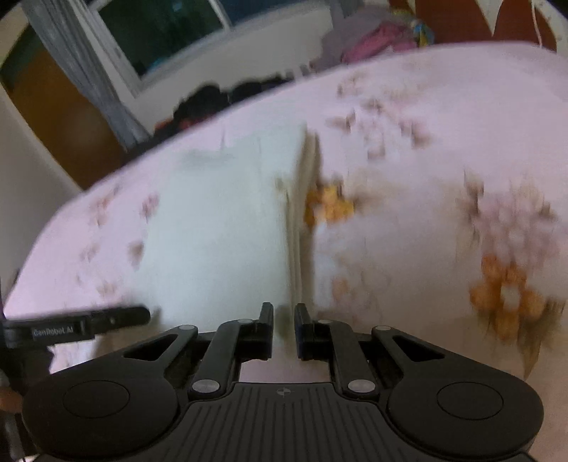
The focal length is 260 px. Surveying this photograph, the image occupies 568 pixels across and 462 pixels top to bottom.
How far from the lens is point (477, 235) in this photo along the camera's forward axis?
6.59 inches

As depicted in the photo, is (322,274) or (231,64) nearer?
(322,274)

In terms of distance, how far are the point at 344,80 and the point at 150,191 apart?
415 millimetres

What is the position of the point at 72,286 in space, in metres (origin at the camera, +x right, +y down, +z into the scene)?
(-0.386, 0.075, 0.364)

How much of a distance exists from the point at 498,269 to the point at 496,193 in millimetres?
81

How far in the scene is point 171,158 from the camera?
0.490 meters

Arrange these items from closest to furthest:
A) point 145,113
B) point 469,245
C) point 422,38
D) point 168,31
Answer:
point 469,245 < point 422,38 < point 168,31 < point 145,113

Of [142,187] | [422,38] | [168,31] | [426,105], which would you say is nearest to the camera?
[426,105]

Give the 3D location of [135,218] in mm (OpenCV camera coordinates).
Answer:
(-250, -45, 392)

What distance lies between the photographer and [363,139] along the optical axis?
0.299m

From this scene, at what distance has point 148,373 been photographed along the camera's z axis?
57 mm

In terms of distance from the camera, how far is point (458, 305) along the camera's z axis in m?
0.147

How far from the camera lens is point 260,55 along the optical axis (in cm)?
154.8

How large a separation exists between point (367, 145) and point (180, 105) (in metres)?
1.541

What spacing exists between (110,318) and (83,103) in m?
2.466

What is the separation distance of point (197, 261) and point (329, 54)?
1.574m

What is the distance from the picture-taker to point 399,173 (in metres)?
0.241

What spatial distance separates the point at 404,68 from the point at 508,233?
1.319 ft

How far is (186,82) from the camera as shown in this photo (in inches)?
64.71

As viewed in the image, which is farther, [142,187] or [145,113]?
[145,113]

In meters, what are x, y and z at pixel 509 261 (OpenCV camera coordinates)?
(0.166, 0.012, 0.143)

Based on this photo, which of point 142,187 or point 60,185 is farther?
point 60,185

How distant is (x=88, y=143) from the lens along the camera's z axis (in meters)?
1.827
